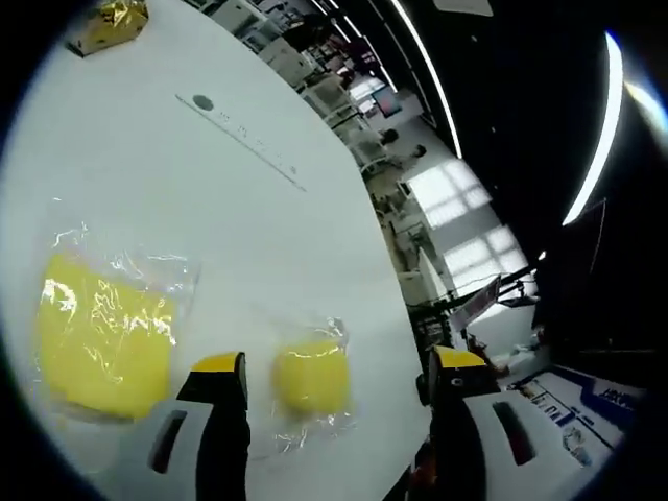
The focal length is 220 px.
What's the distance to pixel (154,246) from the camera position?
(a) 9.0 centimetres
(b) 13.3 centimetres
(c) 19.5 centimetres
(b)

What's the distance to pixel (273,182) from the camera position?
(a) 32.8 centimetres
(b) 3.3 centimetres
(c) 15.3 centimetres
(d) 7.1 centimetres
(a)

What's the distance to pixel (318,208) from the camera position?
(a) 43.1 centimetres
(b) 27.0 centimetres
(a)

